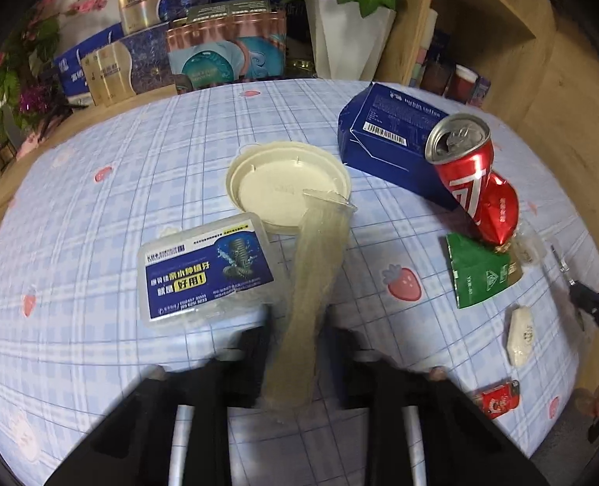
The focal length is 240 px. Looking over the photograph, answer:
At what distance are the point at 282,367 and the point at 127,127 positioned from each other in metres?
0.360

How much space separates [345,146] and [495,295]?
0.590 feet

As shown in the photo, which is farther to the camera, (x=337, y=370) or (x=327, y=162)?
(x=327, y=162)

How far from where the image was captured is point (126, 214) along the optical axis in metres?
0.164

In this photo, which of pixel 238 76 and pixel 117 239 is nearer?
pixel 117 239

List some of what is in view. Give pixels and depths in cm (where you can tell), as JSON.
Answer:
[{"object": "flattened cream cup", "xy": [313, 285], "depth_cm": 12.3}, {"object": "lid", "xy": [286, 184], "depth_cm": 18.6}, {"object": "counter", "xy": [103, 359]}]

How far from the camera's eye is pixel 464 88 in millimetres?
420

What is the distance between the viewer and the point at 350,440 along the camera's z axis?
94 mm

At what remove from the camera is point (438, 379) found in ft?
0.199

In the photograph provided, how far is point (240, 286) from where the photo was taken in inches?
4.37

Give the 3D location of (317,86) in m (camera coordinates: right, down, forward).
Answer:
(0.030, -0.249, 0.322)

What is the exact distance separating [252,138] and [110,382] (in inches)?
9.54

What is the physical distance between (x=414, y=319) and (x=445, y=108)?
1.452ft

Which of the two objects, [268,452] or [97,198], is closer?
[268,452]

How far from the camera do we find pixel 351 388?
0.067 meters

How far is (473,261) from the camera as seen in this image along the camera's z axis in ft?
0.465

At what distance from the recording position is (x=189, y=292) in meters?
0.107

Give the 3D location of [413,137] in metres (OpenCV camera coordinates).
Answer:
(0.101, -0.094, 0.182)
